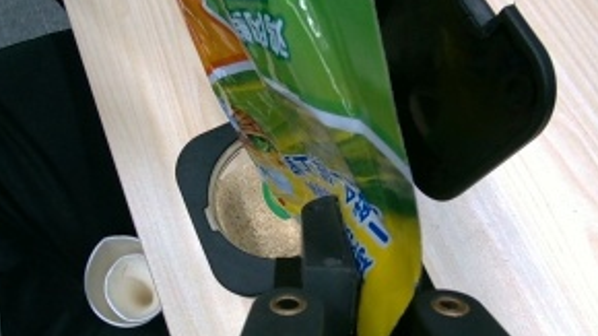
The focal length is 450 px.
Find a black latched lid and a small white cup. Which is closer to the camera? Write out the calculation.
Black latched lid: at (467, 56), depth ≈ 12.7 cm
Small white cup: at (118, 283), depth ≈ 40.1 cm
Comparison: 12.7 < 40.1
Closer to the camera: black latched lid
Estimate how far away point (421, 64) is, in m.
0.15
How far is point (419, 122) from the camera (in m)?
0.16
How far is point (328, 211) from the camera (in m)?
0.10
